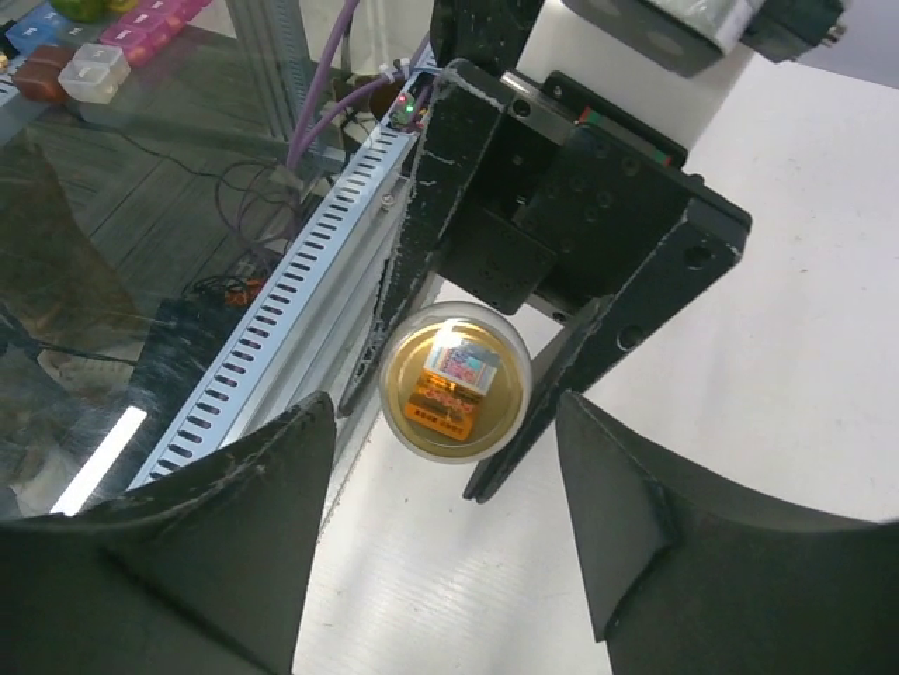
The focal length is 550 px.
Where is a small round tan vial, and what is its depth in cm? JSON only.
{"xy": [457, 383], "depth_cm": 14.4}
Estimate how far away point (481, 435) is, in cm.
14.6
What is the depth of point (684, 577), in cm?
7.0
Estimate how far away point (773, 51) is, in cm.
13.0
